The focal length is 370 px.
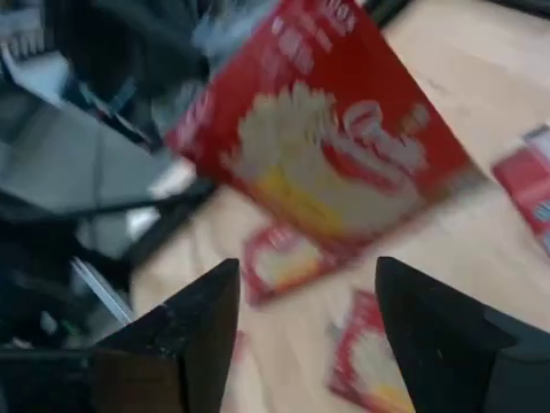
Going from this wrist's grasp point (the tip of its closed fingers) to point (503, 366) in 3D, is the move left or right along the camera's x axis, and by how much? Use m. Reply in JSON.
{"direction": "right", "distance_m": 0.026}

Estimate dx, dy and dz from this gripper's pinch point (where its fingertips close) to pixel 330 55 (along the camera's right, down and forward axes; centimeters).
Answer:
(1.2, -7.7, 3.2)

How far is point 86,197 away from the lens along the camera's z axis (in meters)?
3.529

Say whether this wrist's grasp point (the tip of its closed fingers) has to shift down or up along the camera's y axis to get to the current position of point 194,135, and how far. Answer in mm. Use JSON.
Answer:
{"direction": "up", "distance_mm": 52}

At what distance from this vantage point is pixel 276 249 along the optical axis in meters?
0.483

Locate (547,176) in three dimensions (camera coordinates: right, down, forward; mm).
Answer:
(235, -26, 320)

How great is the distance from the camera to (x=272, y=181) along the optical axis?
0.178 meters

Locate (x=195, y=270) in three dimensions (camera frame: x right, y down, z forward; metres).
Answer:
(-0.131, 0.105, 0.607)

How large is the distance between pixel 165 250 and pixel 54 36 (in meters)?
0.554

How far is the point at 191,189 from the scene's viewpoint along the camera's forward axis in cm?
66.6

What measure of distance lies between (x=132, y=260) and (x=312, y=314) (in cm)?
44.9

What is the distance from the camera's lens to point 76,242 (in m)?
0.648

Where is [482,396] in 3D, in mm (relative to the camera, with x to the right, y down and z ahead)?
(34, 31, 61)

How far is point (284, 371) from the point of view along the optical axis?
412 mm

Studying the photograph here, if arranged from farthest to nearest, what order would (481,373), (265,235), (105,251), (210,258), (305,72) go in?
(105,251) > (210,258) > (265,235) > (305,72) > (481,373)

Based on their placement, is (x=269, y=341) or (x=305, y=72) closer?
(x=305, y=72)

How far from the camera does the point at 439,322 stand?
0.073 metres

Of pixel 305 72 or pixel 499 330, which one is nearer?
pixel 499 330

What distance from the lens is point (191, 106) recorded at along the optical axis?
16.9 cm

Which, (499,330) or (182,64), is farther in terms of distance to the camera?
(182,64)

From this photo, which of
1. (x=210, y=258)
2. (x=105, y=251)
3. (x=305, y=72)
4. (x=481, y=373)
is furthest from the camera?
(x=105, y=251)

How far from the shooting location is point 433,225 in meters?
0.378

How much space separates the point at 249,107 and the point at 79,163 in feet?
14.914

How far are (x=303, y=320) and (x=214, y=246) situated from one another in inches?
8.95

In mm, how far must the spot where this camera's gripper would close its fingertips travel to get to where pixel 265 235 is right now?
402

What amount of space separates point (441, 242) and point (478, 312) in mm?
320
